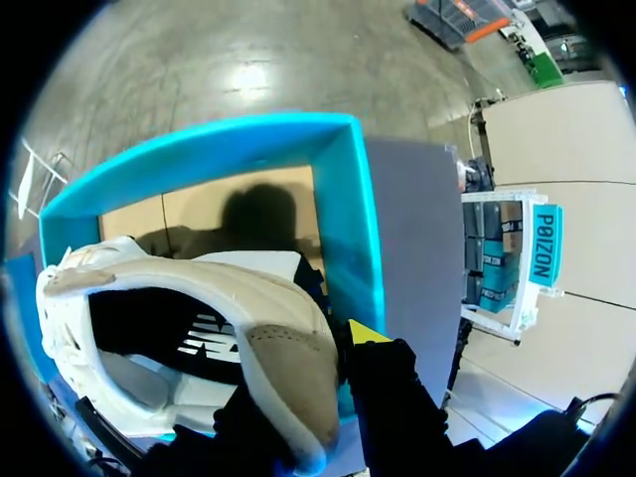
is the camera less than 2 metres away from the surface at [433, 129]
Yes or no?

Yes

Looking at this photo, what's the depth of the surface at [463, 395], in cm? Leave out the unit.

138.7

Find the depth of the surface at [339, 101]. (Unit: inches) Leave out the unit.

41.8

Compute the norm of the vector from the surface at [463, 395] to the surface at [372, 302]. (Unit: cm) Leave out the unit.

231.8

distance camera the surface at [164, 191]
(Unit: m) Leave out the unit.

0.200

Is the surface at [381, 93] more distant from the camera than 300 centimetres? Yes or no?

No

